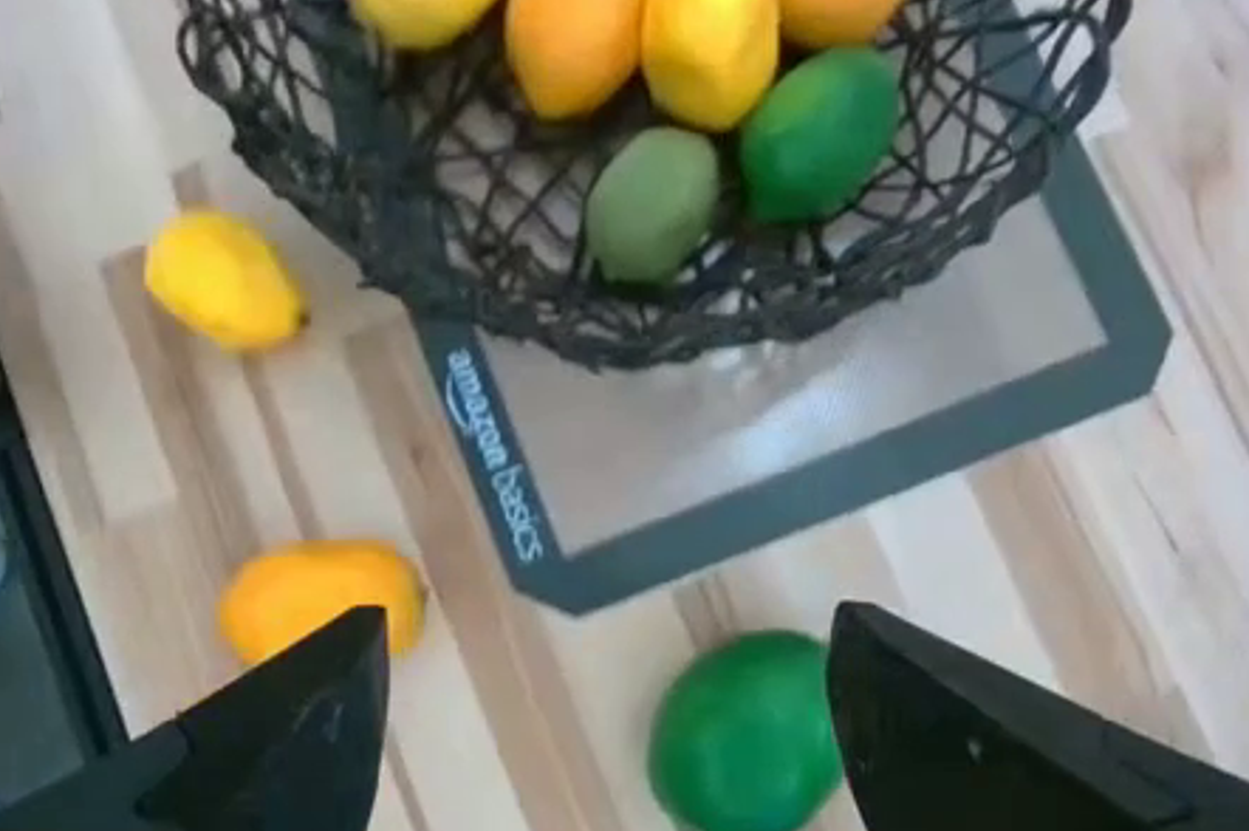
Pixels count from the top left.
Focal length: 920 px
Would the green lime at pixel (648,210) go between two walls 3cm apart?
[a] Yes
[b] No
[b]
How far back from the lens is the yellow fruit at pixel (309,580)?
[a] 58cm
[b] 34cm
[b]
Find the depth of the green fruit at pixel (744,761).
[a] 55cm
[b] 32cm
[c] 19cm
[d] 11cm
[b]
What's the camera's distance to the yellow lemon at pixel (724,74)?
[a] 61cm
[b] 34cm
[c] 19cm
[b]
